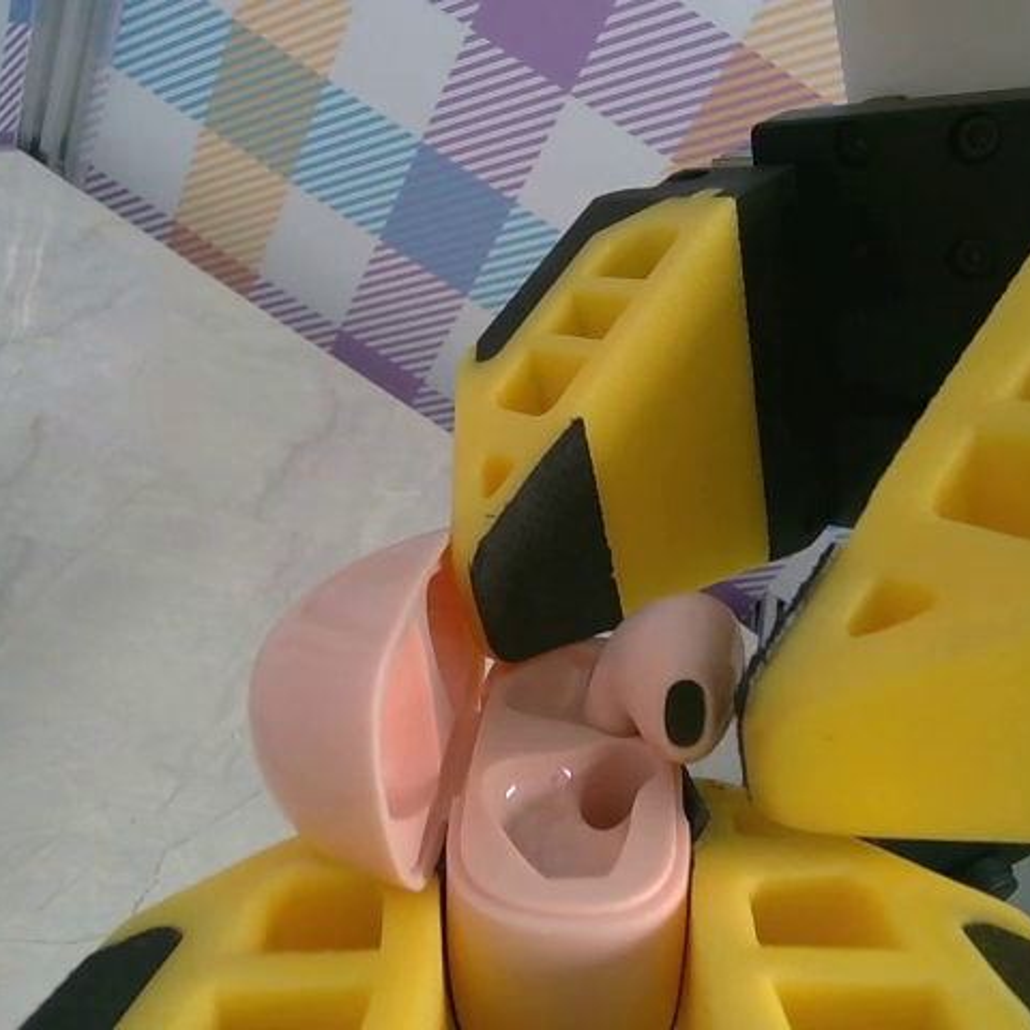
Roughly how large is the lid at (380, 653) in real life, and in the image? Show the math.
True span: about 2.9 cm
Edge pixels: (320, 847), (417, 538)
Apparent span = sqrt((417 - 320)^2 + (847 - 538)^2) = 324 px
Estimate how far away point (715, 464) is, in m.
0.116
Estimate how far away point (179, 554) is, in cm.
43.9
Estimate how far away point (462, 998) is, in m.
0.066
